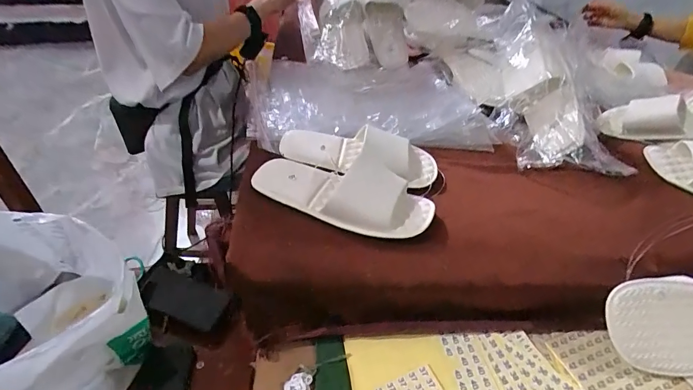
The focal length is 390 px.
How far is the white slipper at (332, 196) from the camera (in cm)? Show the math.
Opposite edges: (268, 160), (428, 227)
Real span across the line of sight: about 21.5 cm
Apparent span = sqrt((428 - 268)^2 + (227 - 160)^2) = 173 px
Depth = focal length * real span / apparent span = 390 * 21.5 / 173 = 48.5 cm
